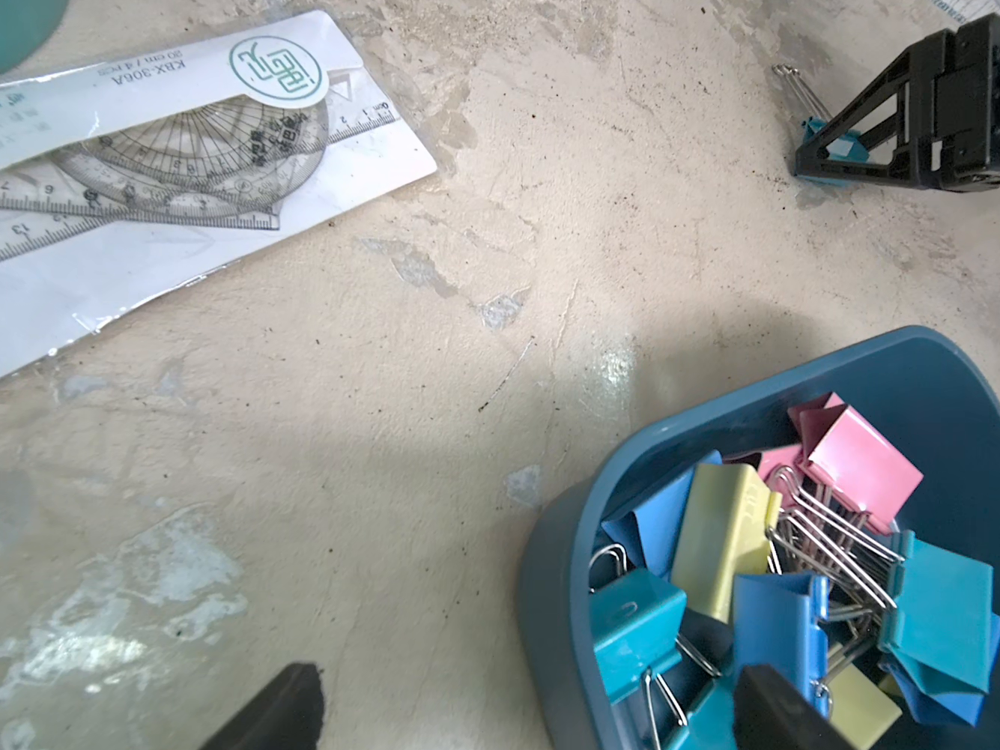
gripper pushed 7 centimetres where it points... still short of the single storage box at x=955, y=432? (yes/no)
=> yes
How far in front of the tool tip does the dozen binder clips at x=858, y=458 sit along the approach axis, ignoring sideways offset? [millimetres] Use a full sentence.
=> Only counting the approach direction, the dozen binder clips at x=858, y=458 is forward of the fingertip plane by 119 millimetres.
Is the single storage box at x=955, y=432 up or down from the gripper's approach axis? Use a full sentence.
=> For pointing at the single storage box at x=955, y=432, the required vertical shift in the gripper's frame is down.
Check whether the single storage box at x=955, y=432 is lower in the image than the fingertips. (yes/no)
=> No.
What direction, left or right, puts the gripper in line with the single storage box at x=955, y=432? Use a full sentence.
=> For alignment with the single storage box at x=955, y=432, the direction of travel is right.
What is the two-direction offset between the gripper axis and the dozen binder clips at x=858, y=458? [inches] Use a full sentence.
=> In the gripper frame, pointing the fingers straight at the dozen binder clips at x=858, y=458 calls for a shift of 5.3 inches to the right and 1.1 inches down.
